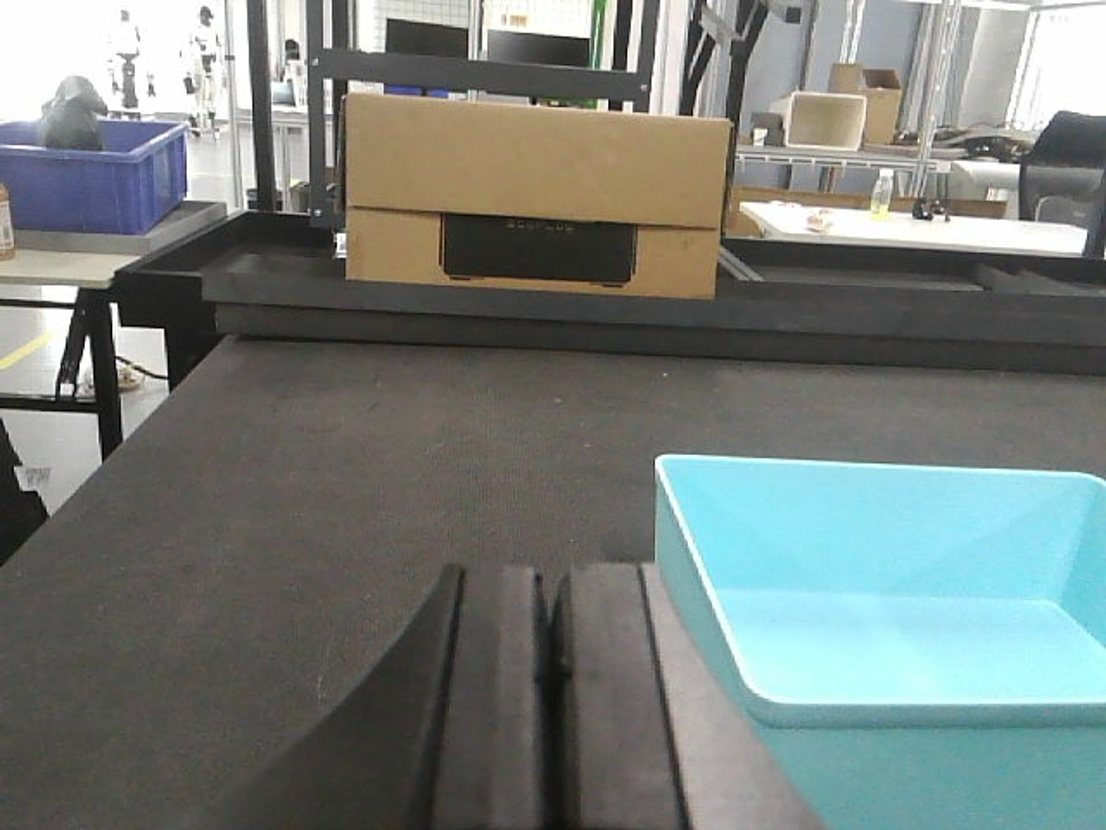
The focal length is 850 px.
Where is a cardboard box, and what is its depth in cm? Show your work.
Location: (467, 194)
Edge pixels: (347, 185), (721, 212)
Apparent size = sqrt((721 - 347)^2 + (212 - 185)^2) = 375 px
Physical size ≈ 45.5 cm
Depth = focal length * physical size / apparent size = 850 * 45.5 / 375 = 103.1 cm
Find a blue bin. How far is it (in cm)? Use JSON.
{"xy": [901, 621], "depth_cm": 57.7}
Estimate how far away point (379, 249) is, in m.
1.034
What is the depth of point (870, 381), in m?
1.045
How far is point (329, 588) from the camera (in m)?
0.577
